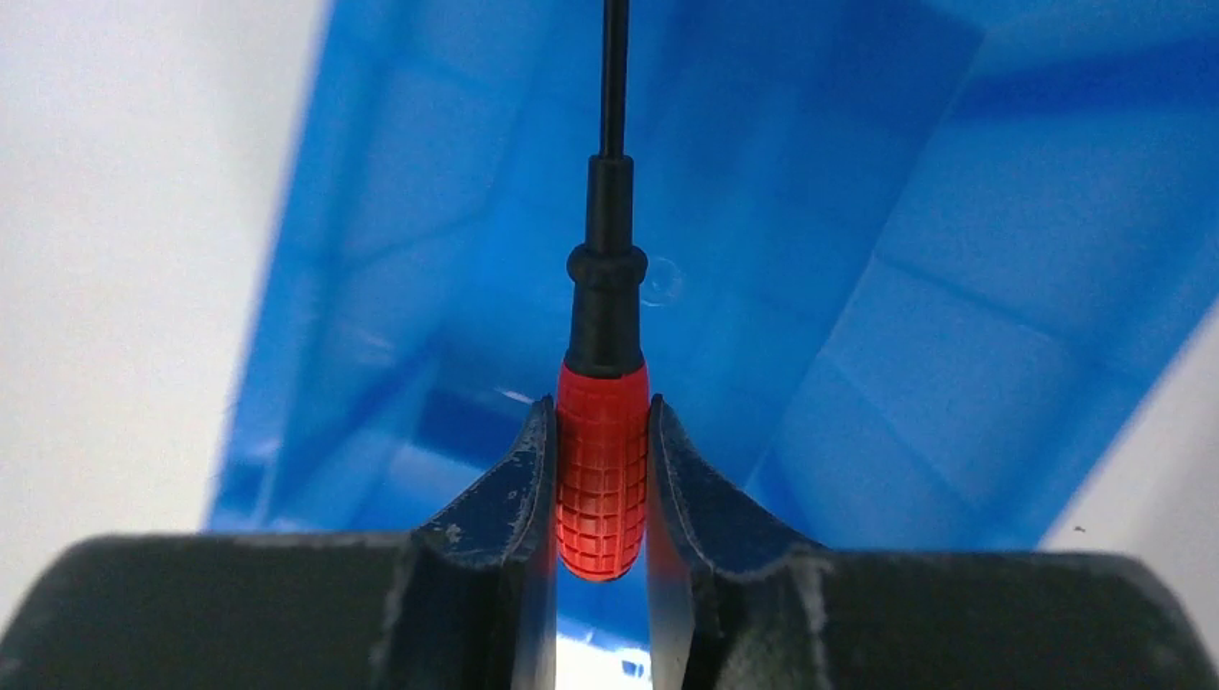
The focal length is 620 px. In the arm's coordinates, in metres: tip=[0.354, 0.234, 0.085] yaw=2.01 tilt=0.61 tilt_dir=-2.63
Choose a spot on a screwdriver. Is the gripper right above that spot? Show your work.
Screwdriver: pixel (603, 374)
Spot straight below the gripper: (608, 415)
Offset right in the image ≈ 0.000 m
Offset up in the image ≈ 0.017 m
Image right, in the arm's axes = (cos(yaw), sin(yaw)) = (cos(2.01), sin(2.01)) = (-0.425, 0.905)
Image up, in the arm's axes = (-sin(yaw), cos(yaw)) = (-0.905, -0.425)
Move = offset right × image right + offset up × image up = 0.000 × (-0.425, 0.905) + 0.017 × (-0.905, -0.425) = (-0.015, -0.007) m
New position = tip + move = (0.354, 0.234) + (-0.015, -0.007) = (0.339, 0.227) m
Distance to move = √((-0.015)² + (-0.007)²) = 0.017 m
Lined up (within 0.02 m)? 0.017 < 0.02, so yes
